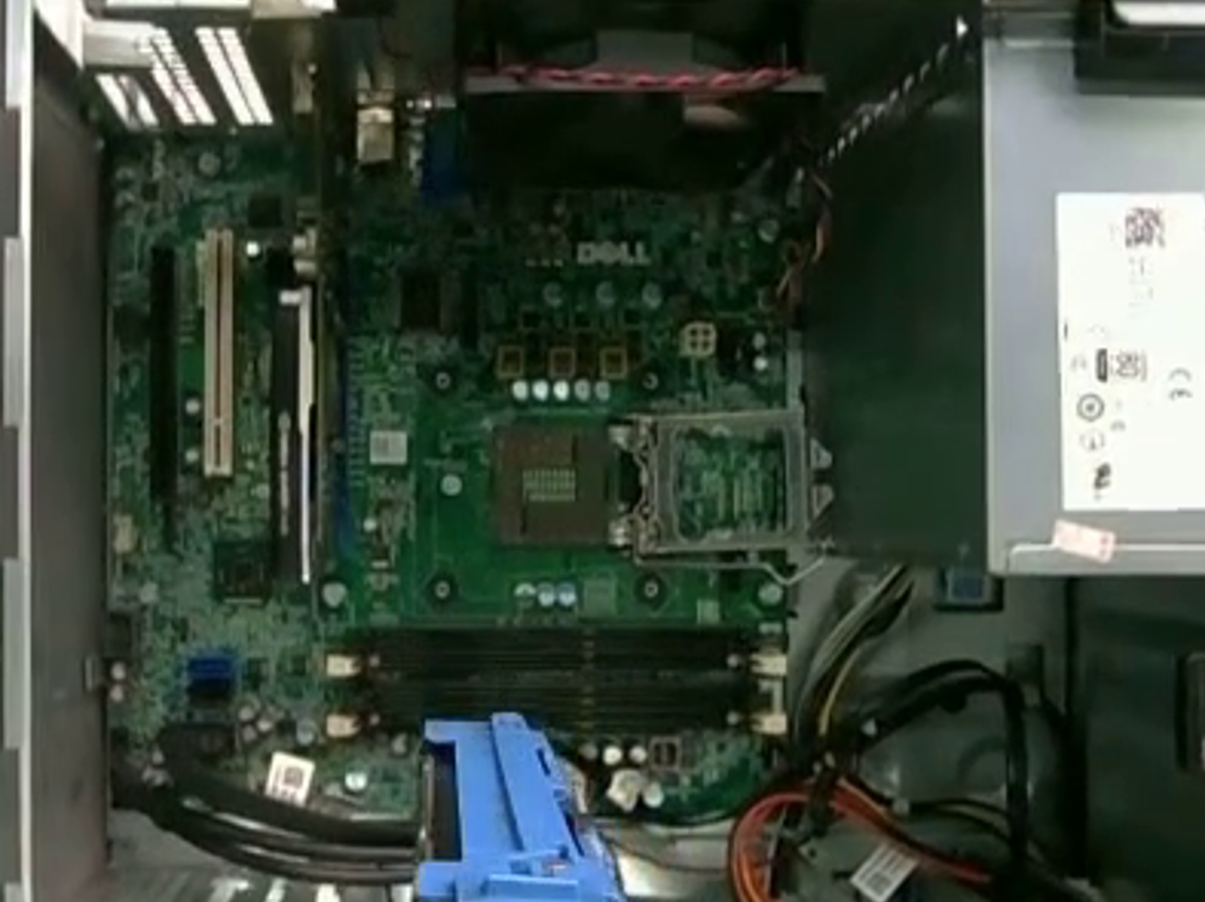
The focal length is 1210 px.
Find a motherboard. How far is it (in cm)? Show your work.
Pixel: (460, 451)
Opposite edges: (112, 452), (812, 474)
Size in the image = √((812 − 112)² + (474 − 452)²) = 700 px
Actual size ≈ 24.5 cm
Depth = focal length × actual size / size in the image = 1210 × 24.5 / 700 = 42.4 cm
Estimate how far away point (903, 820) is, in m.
0.439
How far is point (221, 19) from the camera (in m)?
0.313
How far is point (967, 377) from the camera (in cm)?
30.7
